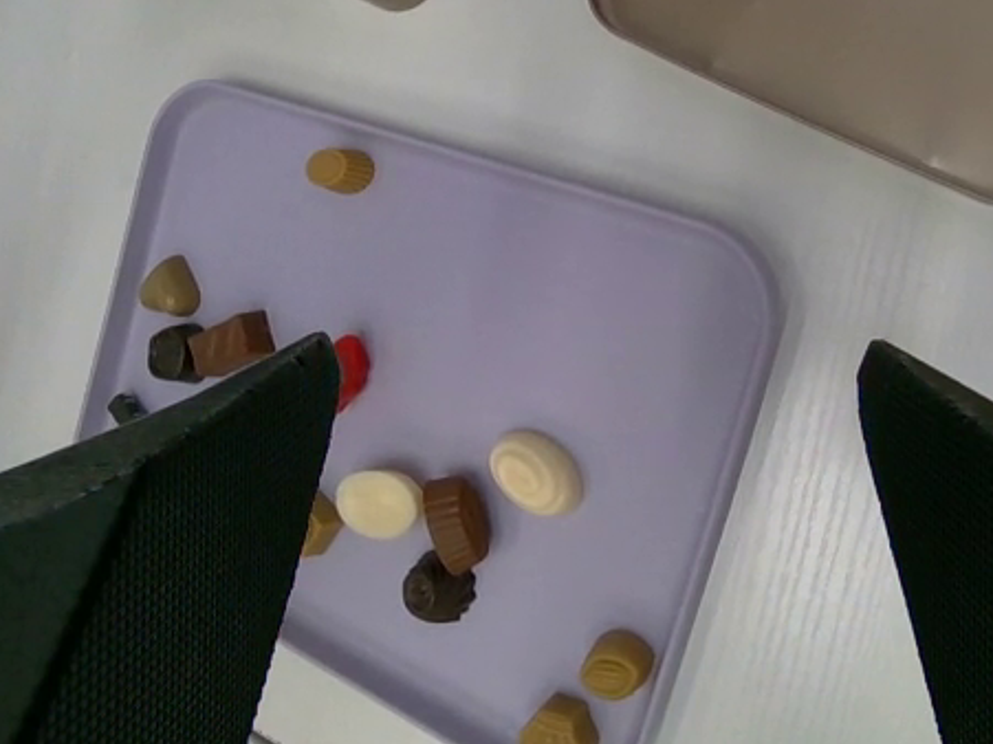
For the chocolate near column 439, row 595, the width is 0.027 metres.
Going straight from the chocolate near column 439, row 595 to the tray near column 516, row 298 covers 0.117 metres.
